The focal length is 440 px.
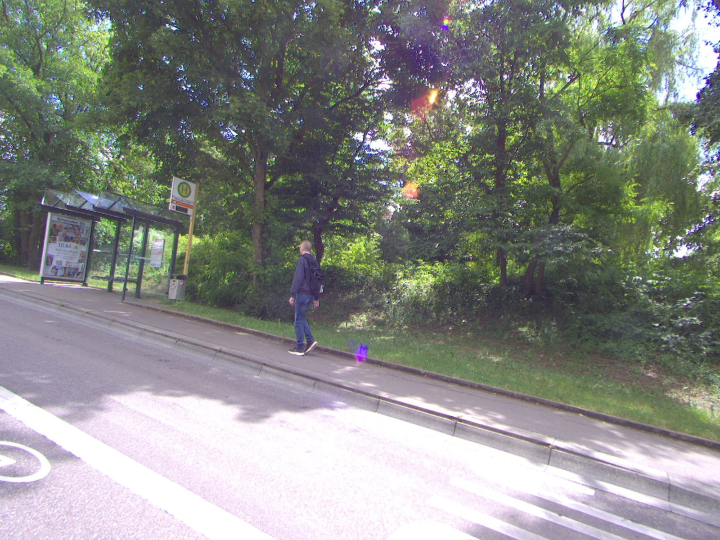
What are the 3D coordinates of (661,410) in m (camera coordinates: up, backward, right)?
(-2.05, -6.61, 4.58)

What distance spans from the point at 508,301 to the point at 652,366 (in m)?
4.65

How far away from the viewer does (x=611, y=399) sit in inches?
272

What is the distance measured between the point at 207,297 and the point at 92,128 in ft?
18.5

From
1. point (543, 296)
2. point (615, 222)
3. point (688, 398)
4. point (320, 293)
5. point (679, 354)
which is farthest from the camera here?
point (543, 296)

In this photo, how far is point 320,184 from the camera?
1530 centimetres

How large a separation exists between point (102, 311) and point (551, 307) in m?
11.8

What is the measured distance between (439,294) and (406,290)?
1144mm

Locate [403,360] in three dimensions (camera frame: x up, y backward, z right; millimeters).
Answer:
(-1568, -7929, 787)

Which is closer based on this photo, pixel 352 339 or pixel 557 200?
pixel 352 339

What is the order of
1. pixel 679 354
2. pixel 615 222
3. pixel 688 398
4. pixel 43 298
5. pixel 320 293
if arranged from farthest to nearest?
pixel 615 222 > pixel 43 298 > pixel 679 354 > pixel 688 398 > pixel 320 293

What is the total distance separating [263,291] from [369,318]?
334cm

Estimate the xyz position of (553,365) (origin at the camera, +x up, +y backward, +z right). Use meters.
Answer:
(-2.06, -9.80, 4.34)

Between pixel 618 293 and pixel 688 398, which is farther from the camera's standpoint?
pixel 618 293

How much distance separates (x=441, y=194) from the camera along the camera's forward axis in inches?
476

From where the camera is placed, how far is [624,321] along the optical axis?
1089 cm

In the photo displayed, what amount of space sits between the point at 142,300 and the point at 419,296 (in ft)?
28.2

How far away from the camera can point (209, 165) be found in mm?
16728

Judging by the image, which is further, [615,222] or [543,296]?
[543,296]

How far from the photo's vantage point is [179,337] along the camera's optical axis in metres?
7.76

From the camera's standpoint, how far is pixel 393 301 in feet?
48.0

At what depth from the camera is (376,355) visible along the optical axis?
26.7 feet

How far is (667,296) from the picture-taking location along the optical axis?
1128 cm
